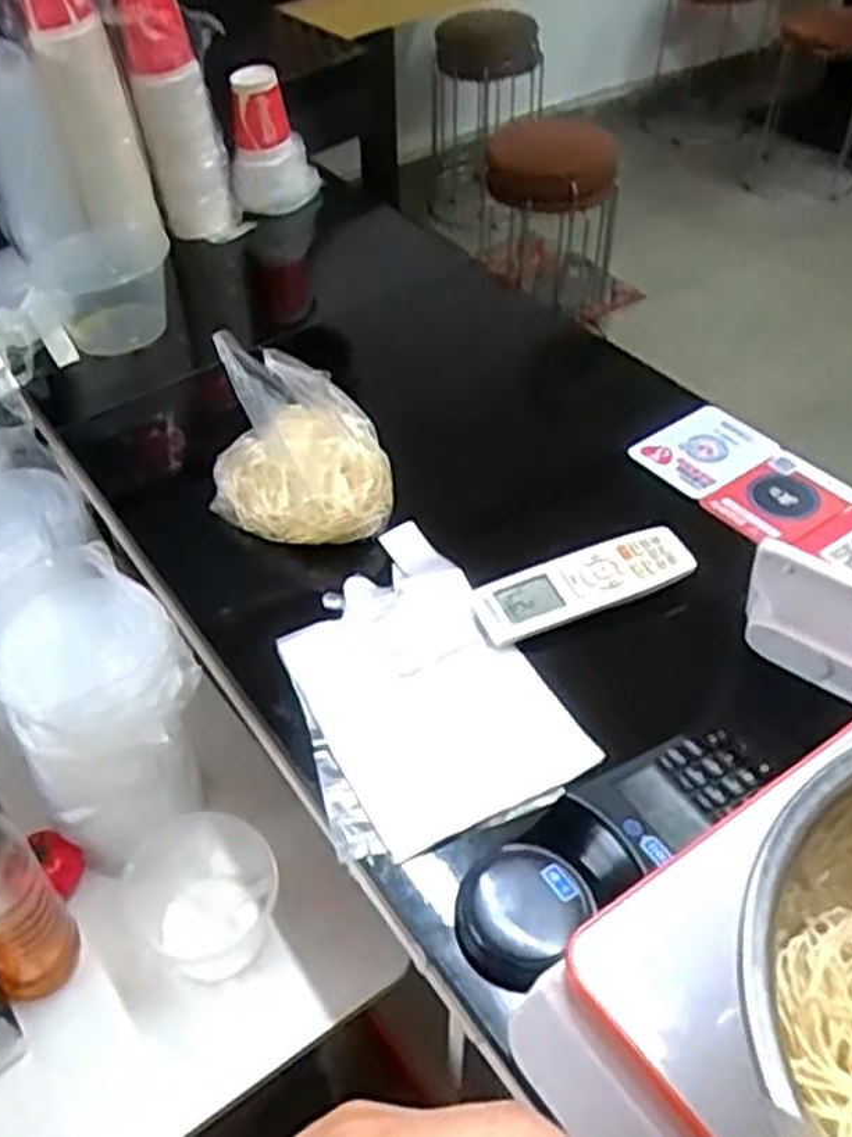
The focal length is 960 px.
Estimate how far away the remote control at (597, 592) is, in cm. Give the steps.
Edges: (478, 624), (687, 548)
True size across the line of sight: about 16.1 cm
Apparent size = sqrt((687 - 478)^2 + (624 - 548)^2) = 222 px
Distance = focal length * true size / apparent size = 960 * 16.1 / 222 = 69.6 cm
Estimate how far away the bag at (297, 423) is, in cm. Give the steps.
Edges: (287, 353), (289, 545)
True size across the line of sight: about 15.3 cm
Apparent size = sqrt((289 - 287)^2 + (545 - 353)^2) = 192 px
Distance = focal length * true size / apparent size = 960 * 15.3 / 192 = 76.5 cm
